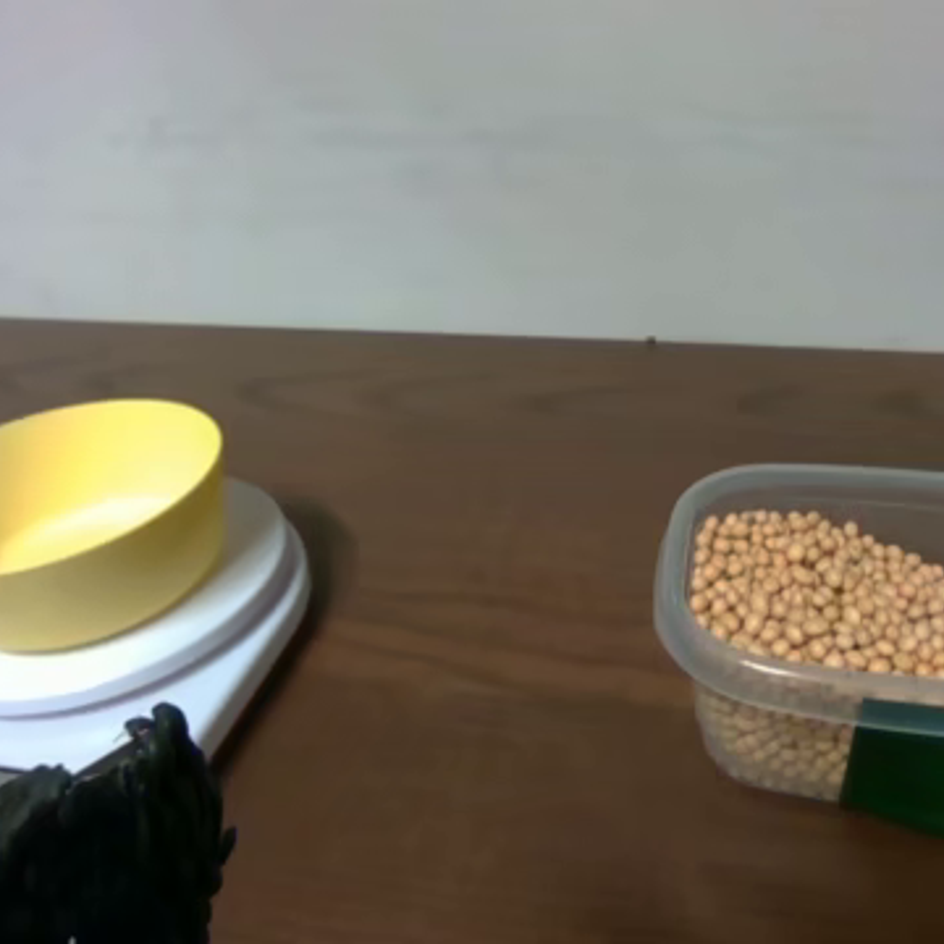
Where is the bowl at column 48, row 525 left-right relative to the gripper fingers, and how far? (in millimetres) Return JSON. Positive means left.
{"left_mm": 233}

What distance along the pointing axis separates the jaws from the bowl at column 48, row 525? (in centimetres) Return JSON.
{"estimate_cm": 23.6}

